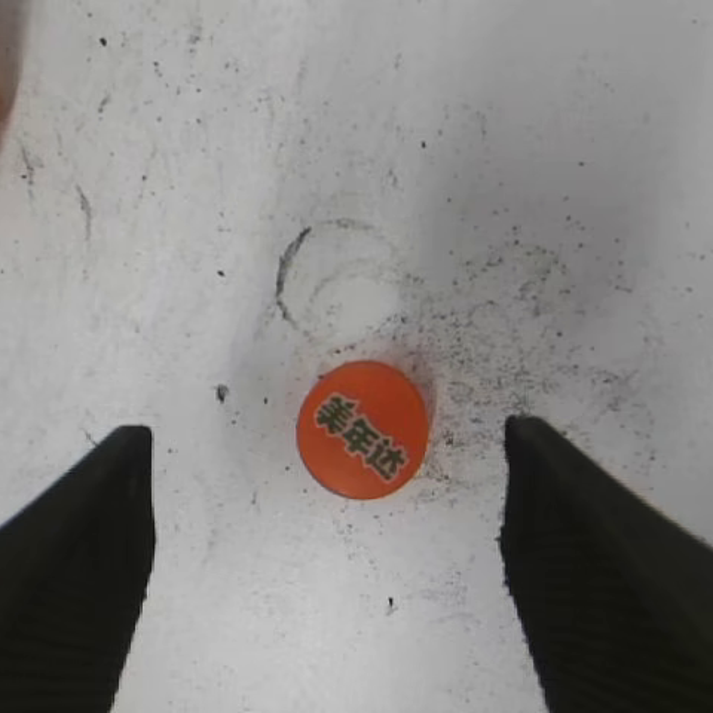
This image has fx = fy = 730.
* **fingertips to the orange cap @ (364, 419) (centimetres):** 4
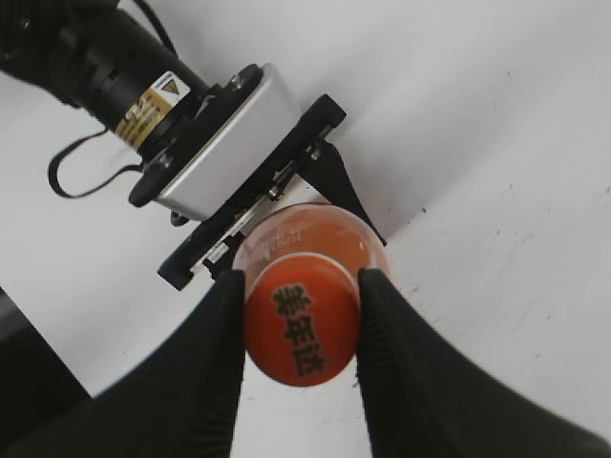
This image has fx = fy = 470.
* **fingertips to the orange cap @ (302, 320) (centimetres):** 1
